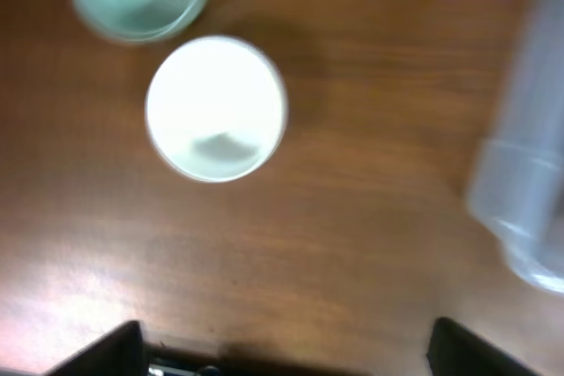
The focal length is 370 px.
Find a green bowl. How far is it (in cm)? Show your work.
Location: (128, 21)
Opposite edges: (85, 21), (192, 21)
Size in the image = 192 - 85 = 107 px
Real size ≈ 9.4 cm
Depth = focal length * real size / size in the image = 370 * 9.4 / 107 = 32.5 cm
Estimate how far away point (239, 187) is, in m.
0.375
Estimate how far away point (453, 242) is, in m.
0.364
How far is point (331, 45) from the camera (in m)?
0.345
